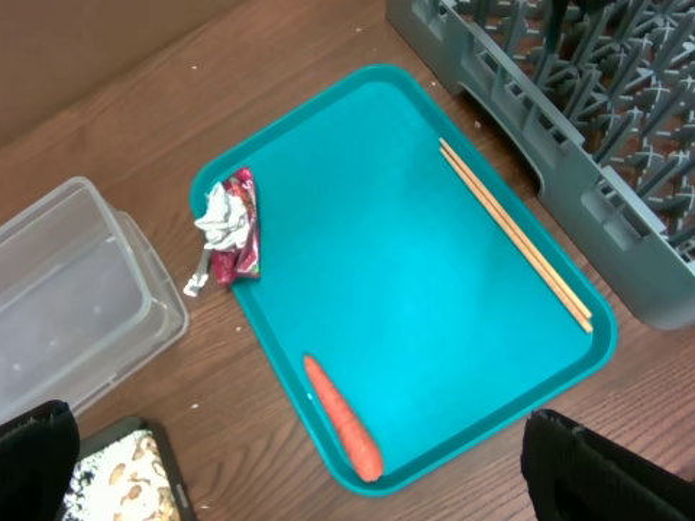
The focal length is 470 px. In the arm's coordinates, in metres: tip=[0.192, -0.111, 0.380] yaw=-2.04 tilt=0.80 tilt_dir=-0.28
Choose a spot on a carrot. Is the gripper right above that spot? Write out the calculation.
Carrot: at (362, 450)
Going straight down, the gripper lands at: (375, 423)
Error right in the picture ≈ -0.011 m
Error up in the picture ≈ -0.024 m
Picture right, in the arm's axes = (cos(yaw), sin(yaw)) = (cos(-2.04), sin(-2.04)) = (-0.452, -0.892)
Picture up, in the arm's axes = (-sin(yaw), cos(yaw)) = (0.892, -0.452)
Move = error right * picture right + error up * picture up = -0.011 * (-0.452, -0.892) + (-0.024) * (0.892, -0.452) = (-0.016, 0.021) m
Target = tip + move = (0.192, -0.111) + (-0.016, 0.021) = (0.176, -0.090) m
Length of the move = sqrt((-0.016)^2 + 0.021^2) = 0.026 m
Lined up (within 0.02 m)? 0.026 >= 0.02, so no
